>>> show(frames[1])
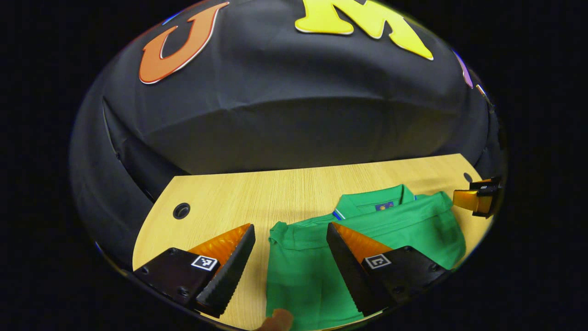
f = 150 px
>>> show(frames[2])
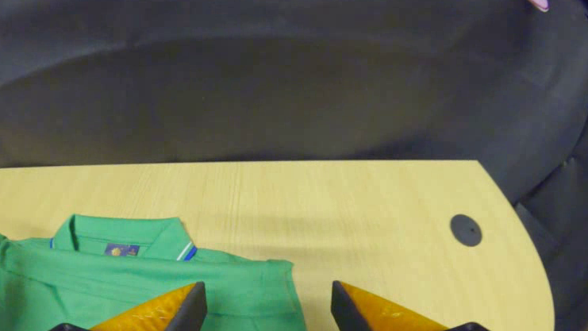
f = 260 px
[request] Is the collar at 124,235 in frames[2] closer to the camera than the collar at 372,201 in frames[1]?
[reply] Yep
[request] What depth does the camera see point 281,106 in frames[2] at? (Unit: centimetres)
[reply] 28.3
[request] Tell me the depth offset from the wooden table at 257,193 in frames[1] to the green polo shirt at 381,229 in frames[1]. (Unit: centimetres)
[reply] -11.7
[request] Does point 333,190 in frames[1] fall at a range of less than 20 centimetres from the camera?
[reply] Nope
